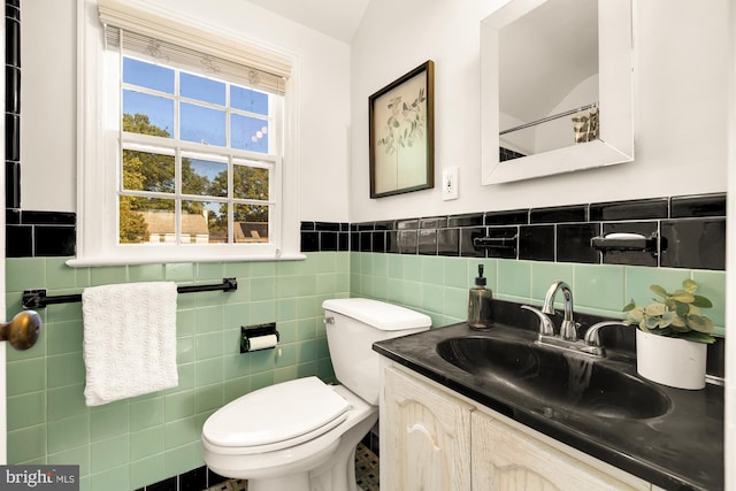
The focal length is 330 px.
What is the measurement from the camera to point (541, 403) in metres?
0.64

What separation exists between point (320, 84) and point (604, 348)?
1.79 meters

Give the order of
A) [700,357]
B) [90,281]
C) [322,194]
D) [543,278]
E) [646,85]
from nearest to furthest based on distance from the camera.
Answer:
[700,357] → [646,85] → [543,278] → [90,281] → [322,194]

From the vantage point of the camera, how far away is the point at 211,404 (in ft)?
5.01

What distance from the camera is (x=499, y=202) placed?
118cm

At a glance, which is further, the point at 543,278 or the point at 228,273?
the point at 228,273

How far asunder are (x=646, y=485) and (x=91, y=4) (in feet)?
7.02

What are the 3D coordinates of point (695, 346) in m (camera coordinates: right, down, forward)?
(0.68, 0.21, 0.68)

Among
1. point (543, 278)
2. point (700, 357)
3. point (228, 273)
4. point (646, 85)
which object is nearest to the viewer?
point (700, 357)

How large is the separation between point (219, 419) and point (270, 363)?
1.73 feet

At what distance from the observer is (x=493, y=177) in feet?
3.81

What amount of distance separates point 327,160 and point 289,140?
0.78 ft

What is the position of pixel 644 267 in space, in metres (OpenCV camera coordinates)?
(0.72, 0.06, 0.84)

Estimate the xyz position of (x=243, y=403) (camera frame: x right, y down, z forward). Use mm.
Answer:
(-485, 612, 1266)

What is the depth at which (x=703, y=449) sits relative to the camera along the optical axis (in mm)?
497

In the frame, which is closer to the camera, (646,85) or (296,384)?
(646,85)

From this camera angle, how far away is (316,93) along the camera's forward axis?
1.84 m

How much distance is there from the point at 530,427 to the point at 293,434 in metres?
0.78

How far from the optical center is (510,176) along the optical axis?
1.12 meters

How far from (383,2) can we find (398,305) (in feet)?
5.13

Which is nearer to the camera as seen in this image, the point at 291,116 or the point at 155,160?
the point at 155,160

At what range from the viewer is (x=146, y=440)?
1.38 meters

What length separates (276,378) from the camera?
5.58 feet
